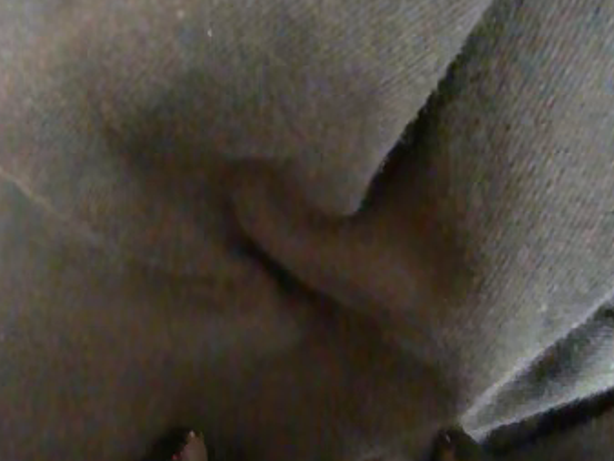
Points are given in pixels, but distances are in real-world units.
[request] Determine the distance from point x=507, y=50 to point x=223, y=184. Roughly is fine.
[reply] 4 centimetres
[request] how far away is point x=507, y=50 from the camera in this shot
Roughly is fine.
[reply] 8 centimetres
[request] distance camera point x=463, y=319
Roughly is fine.
[reply] 8 centimetres
